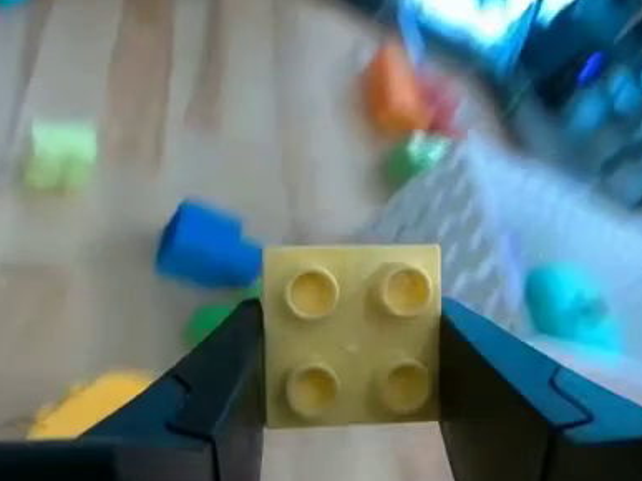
[request] please estimate depth for the spot at pixel column 287, row 229
[reply] The camera is 15.3 inches from the spot at pixel column 287, row 229.
[request] What's the length of the vector from the spot at pixel column 287, row 229 to the spot at pixel column 168, row 304?
[reply] Best guess: 4.5 inches.
[request] Check the photo: how much farther is the spot at pixel column 569, row 281 than the spot at pixel column 435, row 395?
[reply] 12.2 inches.
[request] Nearer to camera: the spot at pixel column 251, row 133, or the spot at pixel column 568, row 121?
[reply] Looks like the spot at pixel column 251, row 133.
[request] Find the distance between the spot at pixel column 437, row 355 and the camera.
[reply] Approximately 3.7 inches.
[request] Say the depth of the spot at pixel column 168, row 304.
[reply] It's about 11.9 inches away.
[request] How much distance lies between the spot at pixel column 435, row 395 and the spot at pixel column 251, row 133, point to point?
[reply] Approximately 13.8 inches.
